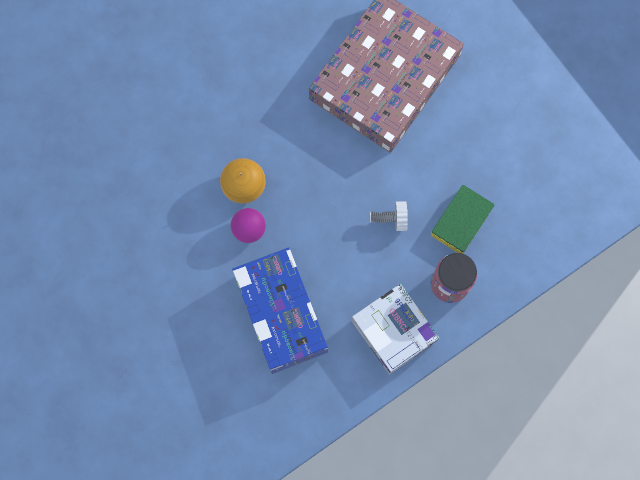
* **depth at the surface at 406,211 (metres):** 1.72
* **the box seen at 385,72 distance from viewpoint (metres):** 1.77
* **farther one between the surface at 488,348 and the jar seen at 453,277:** surface at 488,348
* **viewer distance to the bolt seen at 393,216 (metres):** 1.74
